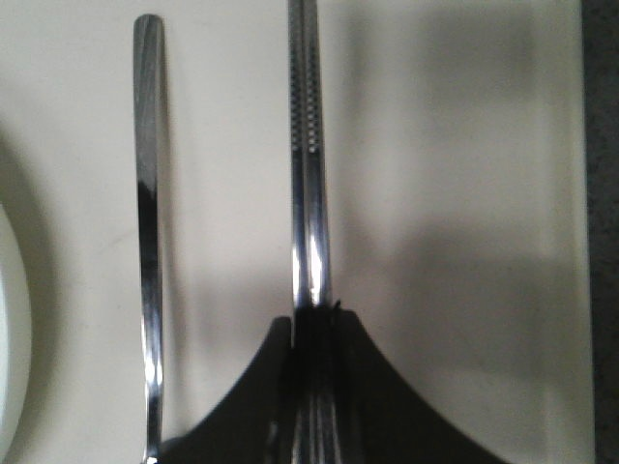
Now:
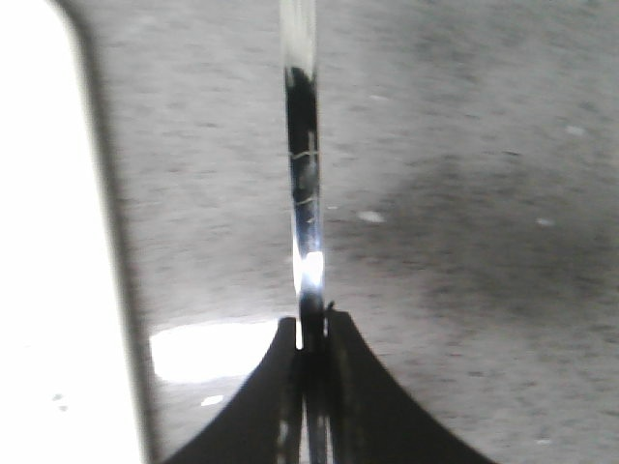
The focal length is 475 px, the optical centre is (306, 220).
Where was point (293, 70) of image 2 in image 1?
moved
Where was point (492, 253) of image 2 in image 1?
out of view
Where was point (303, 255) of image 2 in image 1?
moved
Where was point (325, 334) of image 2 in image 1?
on the gripper
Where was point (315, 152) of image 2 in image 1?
moved
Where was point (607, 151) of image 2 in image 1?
out of view
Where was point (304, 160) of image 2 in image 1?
moved
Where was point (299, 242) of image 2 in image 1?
moved
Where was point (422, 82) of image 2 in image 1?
out of view
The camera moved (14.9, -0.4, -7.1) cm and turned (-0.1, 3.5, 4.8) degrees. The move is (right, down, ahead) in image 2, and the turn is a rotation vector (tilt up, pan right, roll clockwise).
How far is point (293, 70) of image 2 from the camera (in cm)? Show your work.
Match in image 1: it moved, so can't triangulate
Estimated depth ≈ 8.3 cm
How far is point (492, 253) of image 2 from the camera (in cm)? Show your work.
Match in image 1: out of view, so can't triangulate
Estimated depth ≈ 19.1 cm
